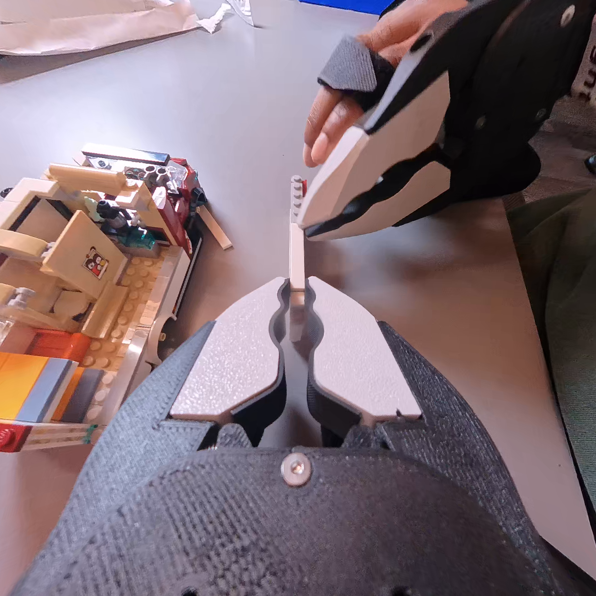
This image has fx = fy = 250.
**Question:** What's the range from the camera to point <23, 339>?
**Answer:** roughly 12.5 centimeters

**Question:** Tell me how far into the scene point <135, 146> sits, measured from the camera.
**Answer:** roughly 24.0 centimeters

**Question:** Identify whichever of point <280, 138> and point <390, 160> lies farther from the camera.
**Answer:** point <280, 138>

**Question:** Please report the distance between the lens and point <401, 374>.
**Answer:** roughly 7.5 centimeters

**Question:** Figure out whether point <157, 372> or point <454, 79> is nearer the camera.
**Answer:** point <157, 372>

**Question:** How far are point <401, 374> and point <135, 146> from each other?
**Answer:** roughly 30.1 centimeters

